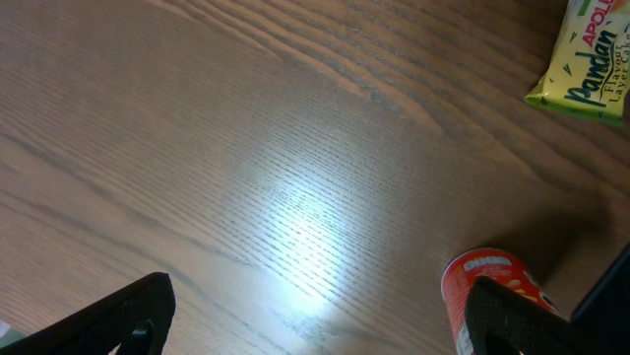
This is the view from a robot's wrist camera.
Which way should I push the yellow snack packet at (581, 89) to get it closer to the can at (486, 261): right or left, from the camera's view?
left
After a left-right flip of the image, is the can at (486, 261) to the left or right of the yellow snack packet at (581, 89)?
right
